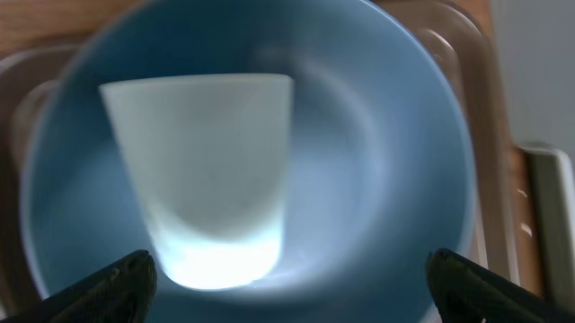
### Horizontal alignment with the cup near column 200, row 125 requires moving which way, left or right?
Left.

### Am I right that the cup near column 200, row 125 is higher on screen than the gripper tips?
Yes.

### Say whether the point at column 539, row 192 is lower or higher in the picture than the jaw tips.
Higher.

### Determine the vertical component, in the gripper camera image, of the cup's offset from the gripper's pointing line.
Up by 3.9 cm.

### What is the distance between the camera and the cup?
10.1 cm.

